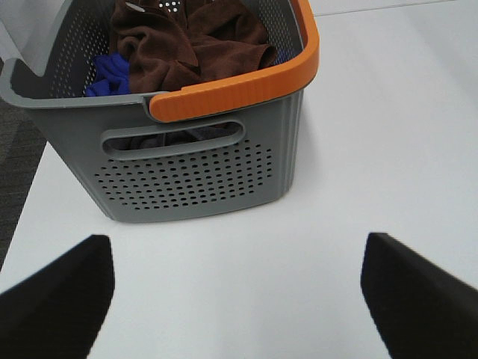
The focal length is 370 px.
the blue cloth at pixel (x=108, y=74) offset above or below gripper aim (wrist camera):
1.0 centimetres up
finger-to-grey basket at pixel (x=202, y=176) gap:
24.5 centimetres
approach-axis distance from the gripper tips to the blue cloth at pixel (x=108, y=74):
38.6 centimetres
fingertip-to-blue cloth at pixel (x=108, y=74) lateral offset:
16.0 centimetres to the left
